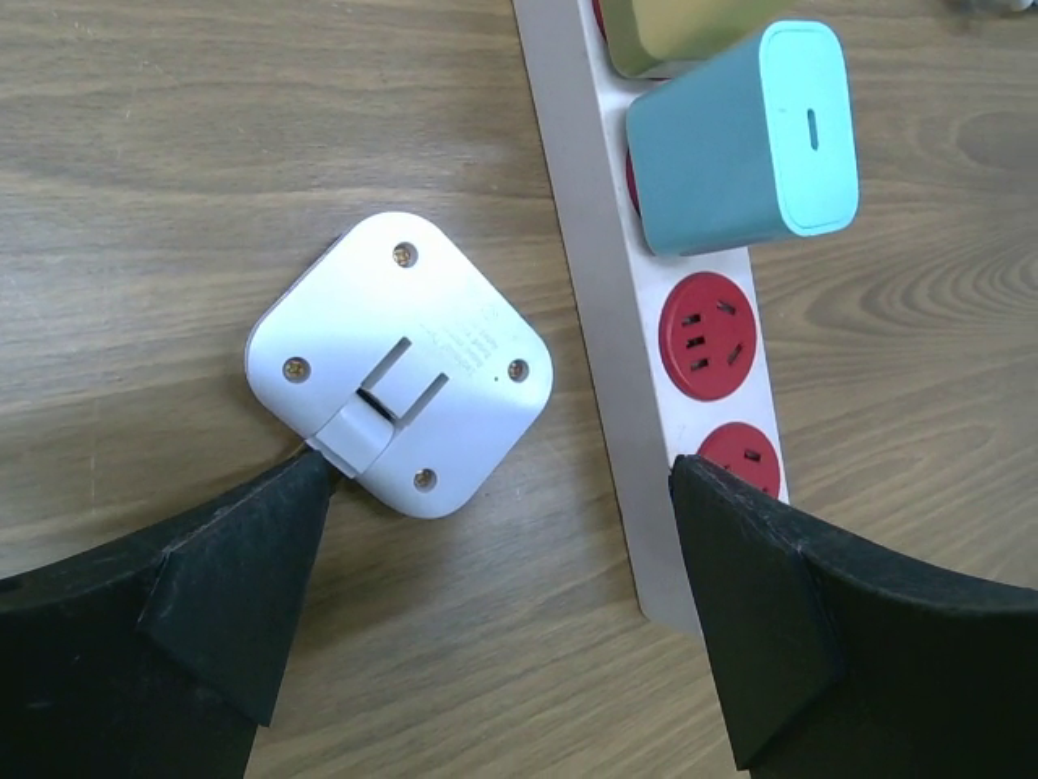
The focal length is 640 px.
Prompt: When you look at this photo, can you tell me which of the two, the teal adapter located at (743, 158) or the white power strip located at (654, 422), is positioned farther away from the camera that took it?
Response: The white power strip is the farther one.

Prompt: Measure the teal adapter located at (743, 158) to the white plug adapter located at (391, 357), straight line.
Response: 8.7cm or so.

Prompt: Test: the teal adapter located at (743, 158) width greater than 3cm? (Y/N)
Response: Y.

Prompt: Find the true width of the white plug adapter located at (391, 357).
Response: Probably around 6.3cm.

